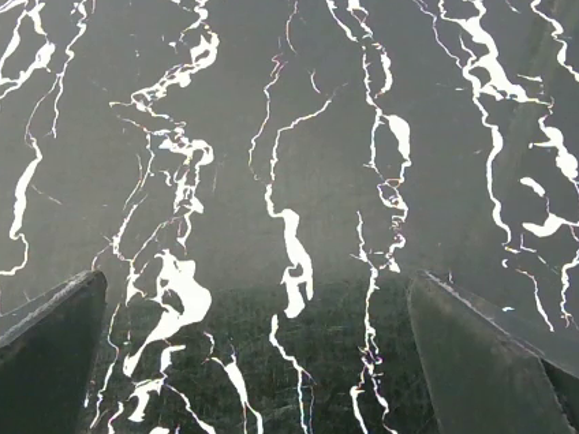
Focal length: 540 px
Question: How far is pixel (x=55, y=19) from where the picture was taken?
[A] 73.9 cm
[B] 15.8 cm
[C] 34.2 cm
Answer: [C] 34.2 cm

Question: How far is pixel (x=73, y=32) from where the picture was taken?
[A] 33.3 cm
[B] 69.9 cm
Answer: [A] 33.3 cm

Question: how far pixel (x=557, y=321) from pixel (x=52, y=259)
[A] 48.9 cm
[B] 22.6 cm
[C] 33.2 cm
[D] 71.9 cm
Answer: [B] 22.6 cm

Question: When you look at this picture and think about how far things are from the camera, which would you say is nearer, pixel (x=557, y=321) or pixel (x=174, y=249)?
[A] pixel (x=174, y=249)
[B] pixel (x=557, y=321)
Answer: [B] pixel (x=557, y=321)

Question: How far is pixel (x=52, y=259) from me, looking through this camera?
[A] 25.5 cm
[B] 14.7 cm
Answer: [A] 25.5 cm

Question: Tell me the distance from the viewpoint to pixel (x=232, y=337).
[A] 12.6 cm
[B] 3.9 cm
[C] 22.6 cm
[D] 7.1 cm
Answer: [C] 22.6 cm

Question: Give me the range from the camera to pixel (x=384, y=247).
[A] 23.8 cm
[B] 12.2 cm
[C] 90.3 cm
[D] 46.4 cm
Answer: [A] 23.8 cm

